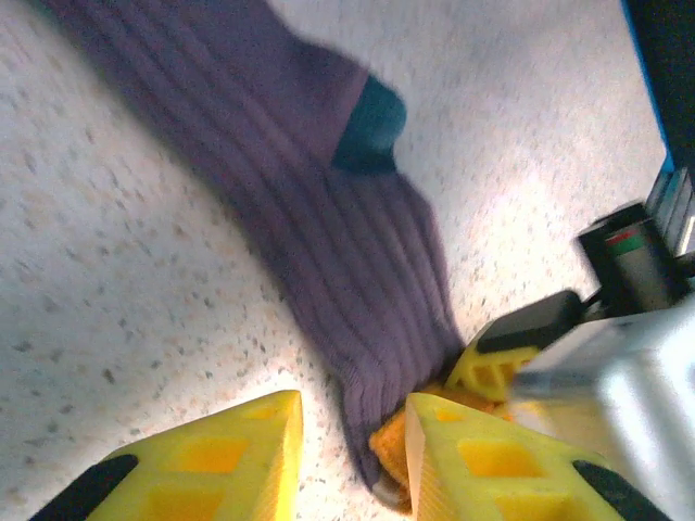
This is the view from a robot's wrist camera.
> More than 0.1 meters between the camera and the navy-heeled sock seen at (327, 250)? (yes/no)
yes
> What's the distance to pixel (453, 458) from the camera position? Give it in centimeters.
6.3 centimeters
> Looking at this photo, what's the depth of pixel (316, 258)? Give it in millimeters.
167 millimeters
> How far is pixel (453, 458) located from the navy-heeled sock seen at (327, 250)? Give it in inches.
4.5 inches
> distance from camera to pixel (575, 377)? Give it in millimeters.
80 millimeters
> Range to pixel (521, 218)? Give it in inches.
11.1 inches
